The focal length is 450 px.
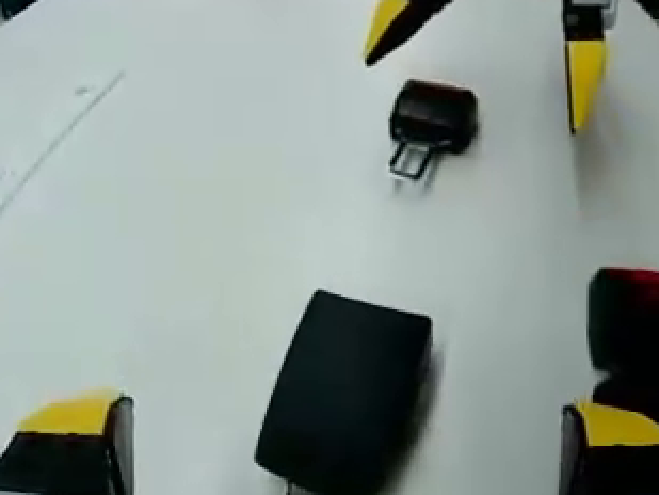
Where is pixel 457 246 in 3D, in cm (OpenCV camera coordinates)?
(6.4, 0.0, 22.2)

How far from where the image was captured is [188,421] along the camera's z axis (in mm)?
179

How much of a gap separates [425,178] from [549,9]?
0.321 meters

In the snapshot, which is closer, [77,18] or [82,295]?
[82,295]

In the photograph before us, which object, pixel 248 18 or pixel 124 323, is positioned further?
pixel 248 18

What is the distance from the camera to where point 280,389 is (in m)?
0.157

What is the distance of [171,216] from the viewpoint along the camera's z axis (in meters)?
0.260

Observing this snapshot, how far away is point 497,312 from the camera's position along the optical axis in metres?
0.196

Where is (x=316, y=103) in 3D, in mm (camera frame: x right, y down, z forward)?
(-10, -104, 318)

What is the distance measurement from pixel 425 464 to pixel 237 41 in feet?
1.324

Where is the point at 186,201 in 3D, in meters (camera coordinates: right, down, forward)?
(-0.088, -0.027, 0.267)

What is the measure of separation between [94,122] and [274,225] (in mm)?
223

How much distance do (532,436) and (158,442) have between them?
0.153 m

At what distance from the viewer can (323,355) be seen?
0.532ft

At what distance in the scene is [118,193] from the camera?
0.280 metres

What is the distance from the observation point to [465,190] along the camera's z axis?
0.245 m

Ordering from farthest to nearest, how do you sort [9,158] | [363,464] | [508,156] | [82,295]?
[9,158], [508,156], [82,295], [363,464]

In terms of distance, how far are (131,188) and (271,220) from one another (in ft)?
0.359

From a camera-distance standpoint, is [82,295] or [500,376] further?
[82,295]

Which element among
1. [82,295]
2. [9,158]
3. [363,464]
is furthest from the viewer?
[9,158]

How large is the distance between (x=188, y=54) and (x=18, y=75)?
0.951 feet

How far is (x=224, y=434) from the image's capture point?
0.574ft

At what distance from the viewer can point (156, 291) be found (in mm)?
225
